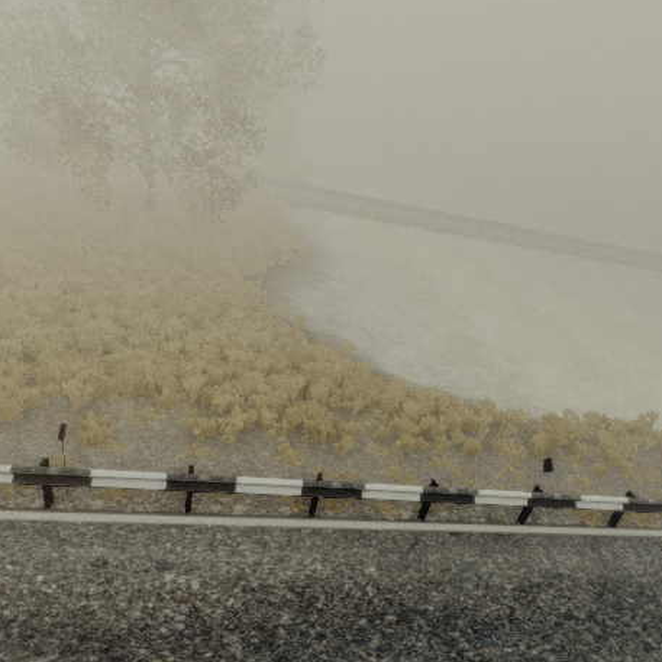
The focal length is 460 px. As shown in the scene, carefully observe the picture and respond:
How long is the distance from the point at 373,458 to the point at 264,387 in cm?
299

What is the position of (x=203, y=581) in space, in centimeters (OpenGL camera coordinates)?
(-171, -338, -603)

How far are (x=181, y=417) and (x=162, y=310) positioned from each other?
193 inches

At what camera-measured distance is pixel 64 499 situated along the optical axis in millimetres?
7074

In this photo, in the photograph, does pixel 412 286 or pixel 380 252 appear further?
pixel 380 252

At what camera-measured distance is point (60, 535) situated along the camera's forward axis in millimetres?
6321

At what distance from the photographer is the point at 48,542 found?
6182 millimetres

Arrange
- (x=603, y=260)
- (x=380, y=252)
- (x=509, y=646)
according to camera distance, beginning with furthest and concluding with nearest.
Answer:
(x=603, y=260)
(x=380, y=252)
(x=509, y=646)

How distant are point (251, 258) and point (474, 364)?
10.2 meters

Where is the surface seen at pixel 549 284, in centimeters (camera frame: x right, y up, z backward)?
(1428, 293, -3032)

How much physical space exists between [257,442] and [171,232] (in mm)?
13447

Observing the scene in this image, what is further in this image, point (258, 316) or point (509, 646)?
point (258, 316)

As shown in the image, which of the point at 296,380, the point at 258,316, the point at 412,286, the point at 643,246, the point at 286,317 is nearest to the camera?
the point at 296,380

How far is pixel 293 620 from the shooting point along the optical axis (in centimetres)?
574

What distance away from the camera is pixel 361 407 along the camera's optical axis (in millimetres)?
11276

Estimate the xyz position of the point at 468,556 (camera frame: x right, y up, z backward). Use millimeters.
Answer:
(2247, -3695, -7289)

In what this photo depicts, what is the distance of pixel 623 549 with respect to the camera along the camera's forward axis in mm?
8124

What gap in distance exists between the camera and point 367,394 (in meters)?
11.4

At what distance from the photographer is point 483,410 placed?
39.1ft

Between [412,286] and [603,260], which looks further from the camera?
[603,260]
